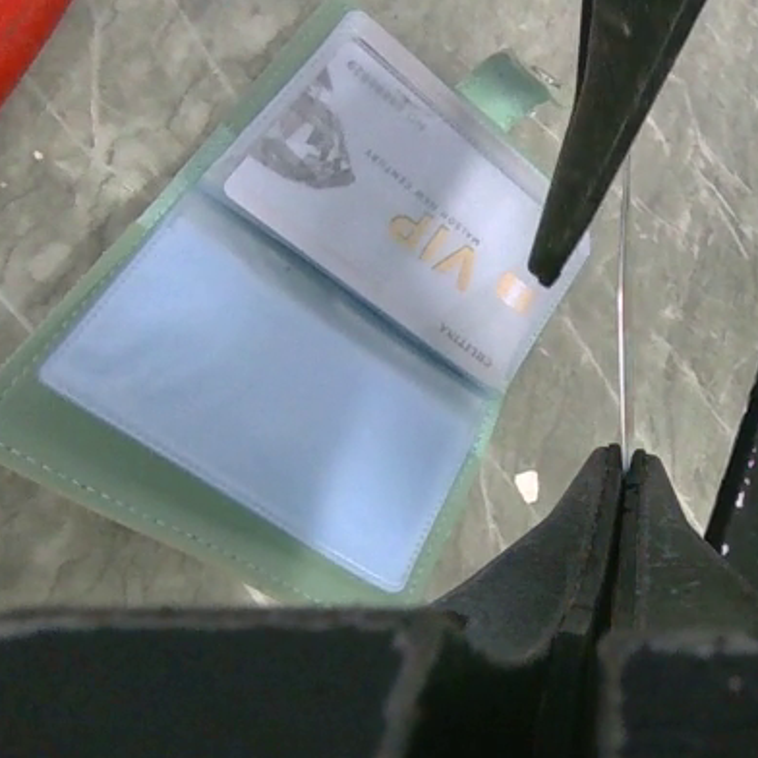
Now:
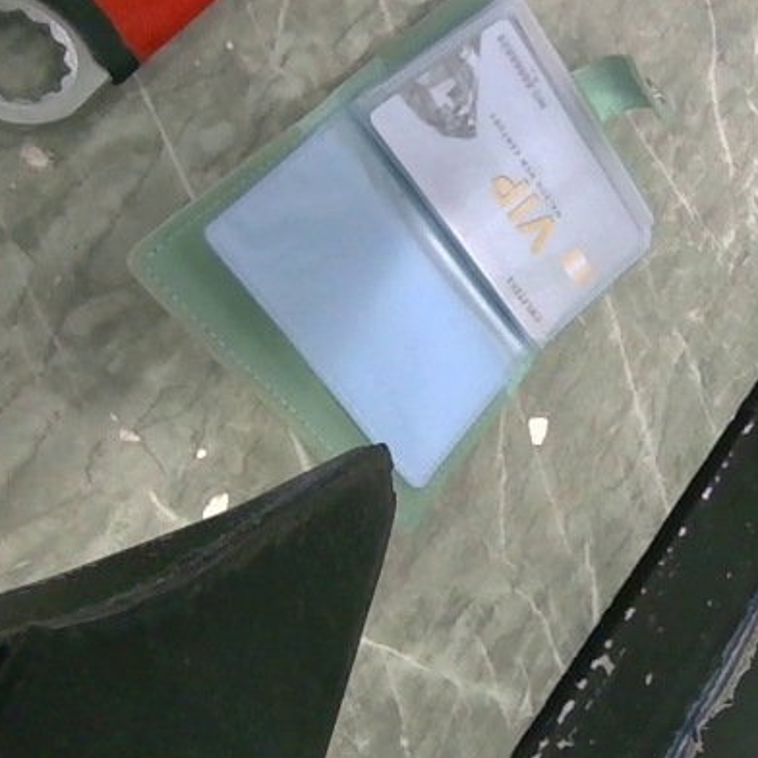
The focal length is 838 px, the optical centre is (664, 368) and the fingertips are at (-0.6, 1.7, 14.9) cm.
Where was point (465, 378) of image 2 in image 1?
[418, 454]
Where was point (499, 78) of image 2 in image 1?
[363, 109]
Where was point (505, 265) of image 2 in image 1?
[432, 314]
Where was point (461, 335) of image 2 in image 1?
[400, 407]
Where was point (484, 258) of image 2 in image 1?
[404, 312]
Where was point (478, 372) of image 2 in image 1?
[434, 442]
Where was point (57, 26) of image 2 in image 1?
out of view
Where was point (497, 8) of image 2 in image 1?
[339, 33]
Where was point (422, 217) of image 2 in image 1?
[318, 285]
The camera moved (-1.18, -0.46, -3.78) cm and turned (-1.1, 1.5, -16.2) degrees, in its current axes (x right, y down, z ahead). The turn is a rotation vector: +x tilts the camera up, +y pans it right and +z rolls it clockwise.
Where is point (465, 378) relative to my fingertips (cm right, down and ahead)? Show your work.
Same point in image 1: (418, 454)
Lens distortion: small
Corrected for the turn = (418, 454) rotated by (1.1, -1.5, 16.2) degrees = (382, 363)
Disparity in x = 382 - 465 = -83 px
Pixels from centre = 382 - 664 = -282 px
Depth = (focal length × move right - pixels from centre × move ahead) / disparity = (838 × (-1.18) - (-282) × (-3.78)) / (-83) = (-988.84 - 1065.96) / (-83) = -2054.8 / (-83) = 24.8 cm
Right of the camera = (x - centre x) × depth / focal length = (465 - 664) × 24.8 / 838 = -5.9 cm
Down from the camera = (y - centre y) × depth / focal length = (378 - 368) × 24.8 / 838 = 0.3 cm
Offset = (right, down, depth) - fingertips = (-5.9, 0.3, 24.8) - (-0.6, 1.7, 14.9) = (-5.3, -1.4, 9.9) cm
Would closing now pinch that exact spot? no
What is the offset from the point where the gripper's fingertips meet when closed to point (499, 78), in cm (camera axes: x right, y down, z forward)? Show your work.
Same point in image 1: (363, 109)
Lens distortion: small
Corrected for the turn = (363, 109) rotated by (1.1, -1.5, 16.2) degrees = (424, 11)
Disparity in x = 424 - 499 = -75 px
Pixels from centre = 424 - 664 = -240 px
Depth = (focal length × move right - pixels from centre × move ahead) / disparity = (838 × (-1.18) - (-240) × (-3.78)) / (-75) = (-988.84 - 907.2) / (-75) = -1896.04 / (-75) = 25.3 cm
Right of the camera = (x - centre x) × depth / focal length = (499 - 664) × 25.3 / 838 = -5.0 cm
Down from the camera = (y - centre y) × depth / focal length = (78 - 368) × 25.3 / 838 = -8.8 cm
Offset = (right, down, depth) - fingertips = (-5.0, -8.8, 25.3) - (-0.6, 1.7, 14.9) = (-4.4, -10.5, 10.4) cm
Would closing now pinch that exact spot? no
